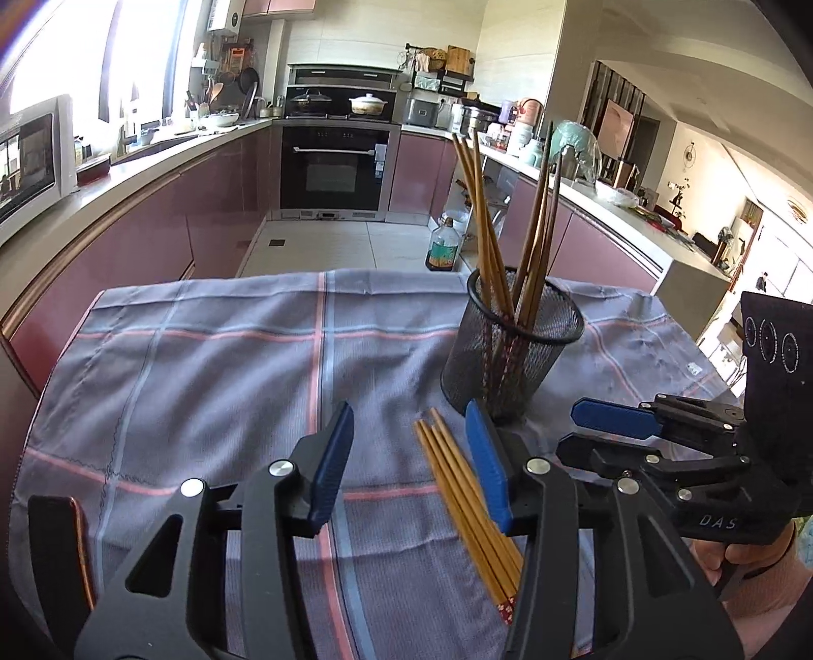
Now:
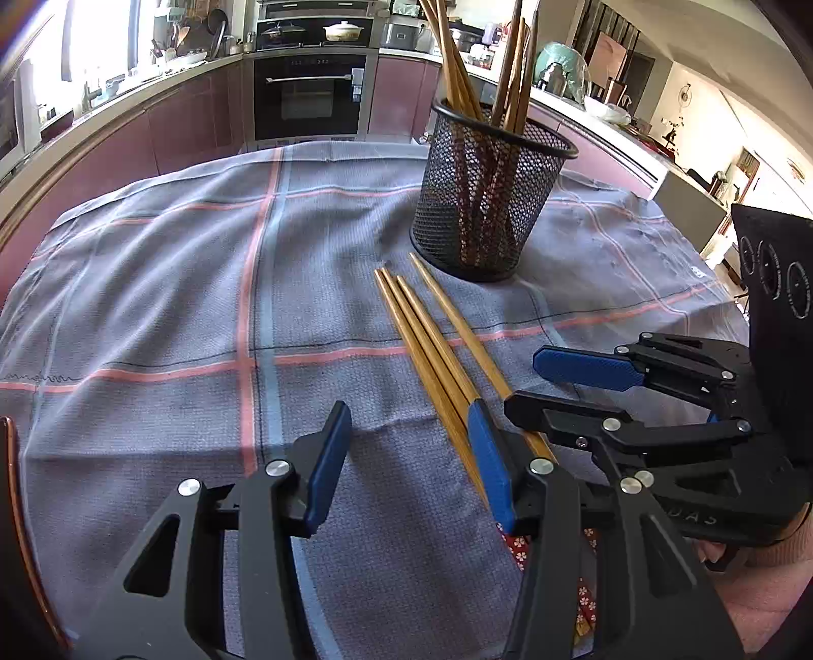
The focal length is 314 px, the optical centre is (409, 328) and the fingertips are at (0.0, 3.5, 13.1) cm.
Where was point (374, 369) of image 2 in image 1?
[415, 503]
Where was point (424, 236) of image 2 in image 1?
[452, 389]
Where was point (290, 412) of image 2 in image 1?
[356, 534]
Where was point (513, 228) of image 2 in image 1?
[526, 380]
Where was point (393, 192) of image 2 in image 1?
[426, 335]
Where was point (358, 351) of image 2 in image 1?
[405, 491]
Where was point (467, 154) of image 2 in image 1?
[492, 329]
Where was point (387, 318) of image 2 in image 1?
[424, 462]
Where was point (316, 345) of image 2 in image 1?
[373, 486]
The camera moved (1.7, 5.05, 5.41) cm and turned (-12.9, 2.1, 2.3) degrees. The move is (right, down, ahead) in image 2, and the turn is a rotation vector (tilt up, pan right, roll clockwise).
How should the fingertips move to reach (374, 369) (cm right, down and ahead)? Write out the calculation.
Match in image 1: (415, 503)
Lens distortion: too large to triangulate
Depth by eye ≈ 14.1 cm
Right of the camera = (x - centre x) × depth / focal length = (374 - 409) × 14.1 / 314 = -1.6 cm
Down from the camera = (y - centre y) × depth / focal length = (369 - 328) × 14.1 / 314 = 1.8 cm
Offset = (right, down, depth) - fingertips = (-1.6, 1.8, 14.1) - (0.0, 3.5, 13.1) = (-1.6, -1.7, 1.0) cm
Between the fingers? maybe
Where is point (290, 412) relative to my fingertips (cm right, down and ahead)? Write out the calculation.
Match in image 1: (356, 534)
Lens distortion: large, but it has little effect on this depth
Corrected for the turn = (356, 534) rotated by (12.9, -2.1, -2.3) degrees = (357, 447)
Parallax in x = 357 - 290 = 67 px
Pixels from centre = 357 - 409 = -52 px
Depth = (focal length × move right - pixels from centre × move ahead) / parallax = (314 × 1.7 - (-52) × 5.41) / 67 = (533.8 - (-281.32)) / 67 = 815.12 / 67 = 12.2 cm
Right of the camera ≈ -5.0 cm
Down from the camera ≈ 3.6 cm
Offset = (right, down, depth) - fingertips = (-5.0, 3.6, 12.2) - (0.0, 3.5, 13.1) = (-5.0, 0.1, -0.9) cm
Between the fingers? maybe
